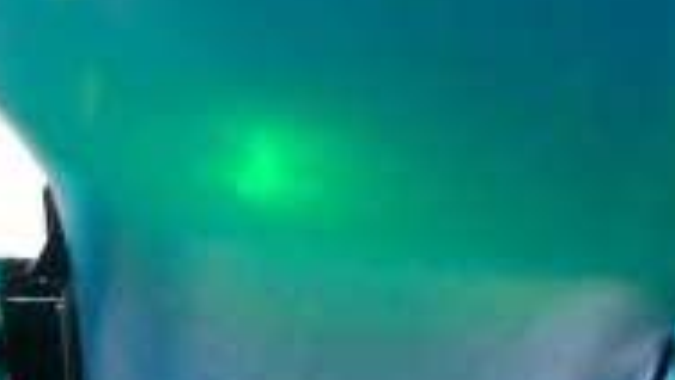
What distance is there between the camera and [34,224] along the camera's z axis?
24.3 centimetres

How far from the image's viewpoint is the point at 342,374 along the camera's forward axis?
0.063 meters

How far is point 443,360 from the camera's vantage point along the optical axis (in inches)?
2.50

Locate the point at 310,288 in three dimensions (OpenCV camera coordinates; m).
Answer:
(-0.002, 0.007, 0.059)

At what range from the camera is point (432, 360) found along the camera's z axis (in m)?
0.063

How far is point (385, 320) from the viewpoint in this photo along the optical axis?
61 mm

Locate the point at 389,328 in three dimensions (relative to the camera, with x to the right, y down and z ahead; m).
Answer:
(0.004, 0.011, 0.061)

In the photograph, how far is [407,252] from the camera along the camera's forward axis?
5.8 cm

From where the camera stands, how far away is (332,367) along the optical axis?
63 millimetres

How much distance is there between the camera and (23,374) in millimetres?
79

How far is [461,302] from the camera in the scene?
2.40 inches
